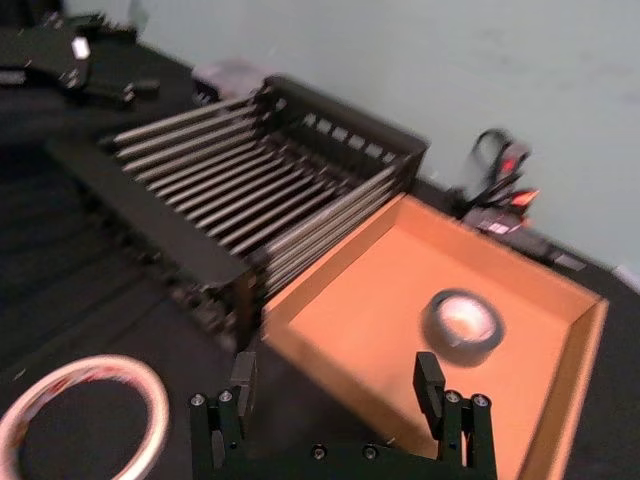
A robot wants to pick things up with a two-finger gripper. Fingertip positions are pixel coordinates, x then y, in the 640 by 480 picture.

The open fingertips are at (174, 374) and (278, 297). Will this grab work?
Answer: No

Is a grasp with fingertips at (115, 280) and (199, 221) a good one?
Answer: Yes

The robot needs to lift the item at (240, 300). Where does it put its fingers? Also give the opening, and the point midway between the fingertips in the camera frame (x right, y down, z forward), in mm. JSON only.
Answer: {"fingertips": [[97, 265], [201, 222]], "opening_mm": 79, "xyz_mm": [-123, -3, 286]}

